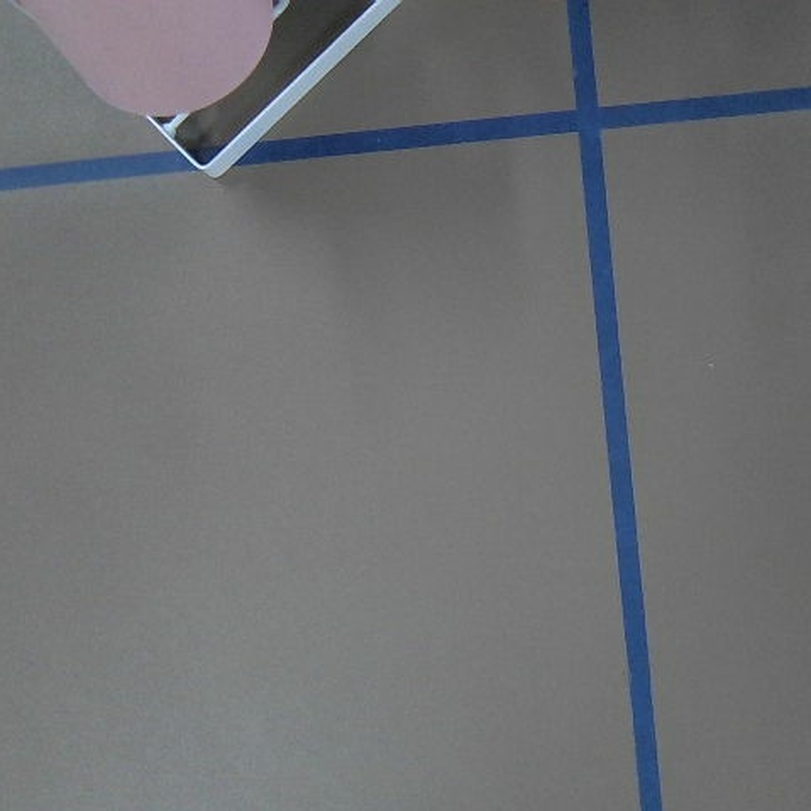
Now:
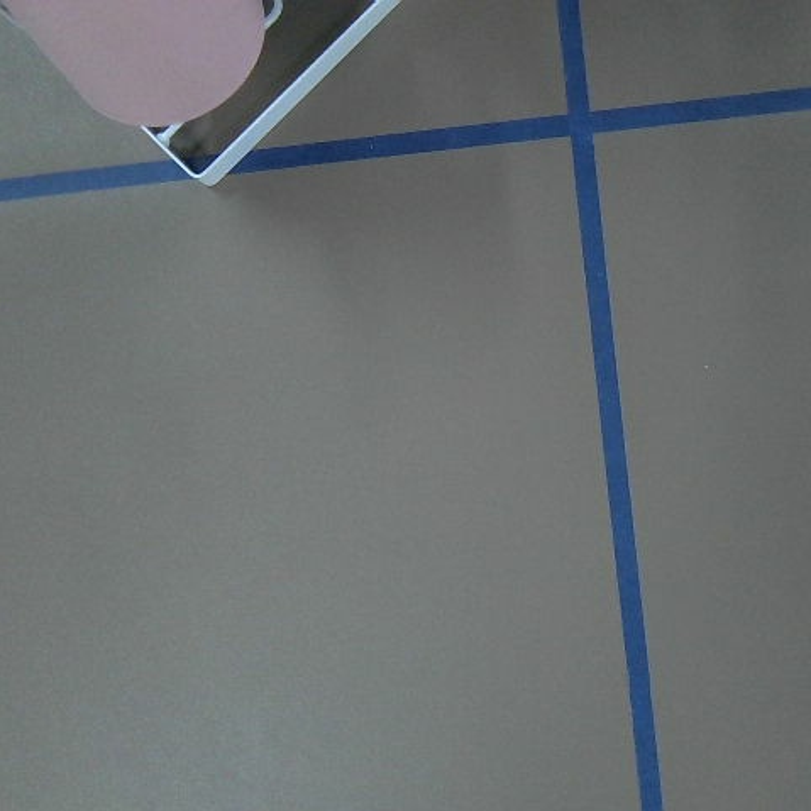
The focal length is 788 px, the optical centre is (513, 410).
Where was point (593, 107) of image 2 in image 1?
[602, 103]
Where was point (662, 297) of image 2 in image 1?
[669, 295]
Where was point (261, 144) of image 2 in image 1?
[267, 136]
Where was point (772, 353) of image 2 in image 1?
[778, 353]
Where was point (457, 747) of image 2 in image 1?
[457, 744]
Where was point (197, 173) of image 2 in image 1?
[202, 164]
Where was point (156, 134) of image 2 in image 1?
[162, 124]
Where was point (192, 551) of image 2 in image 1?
[193, 544]
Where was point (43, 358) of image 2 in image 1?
[45, 348]
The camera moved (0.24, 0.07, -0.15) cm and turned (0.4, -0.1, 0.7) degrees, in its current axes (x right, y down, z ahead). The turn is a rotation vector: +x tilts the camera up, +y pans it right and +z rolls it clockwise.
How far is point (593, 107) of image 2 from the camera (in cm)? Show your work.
Match in image 1: (602, 103)
Lens distortion: small
With the camera's turn undone = (602, 103) rotated by (-0.4, 0.1, -0.7) degrees = (599, 108)
Parallax in x = 599 - 593 = 6 px, too small to triangulate
Estimated depth ≈ 35.6 cm
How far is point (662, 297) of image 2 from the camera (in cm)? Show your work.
Match in image 1: (669, 295)
Lens distortion: small
With the camera's turn undone = (669, 295) rotated by (-0.4, 0.1, -0.7) degrees = (669, 299)
Parallax in x = 669 - 662 = 7 px, too small to triangulate
Estimated depth ≈ 35.8 cm
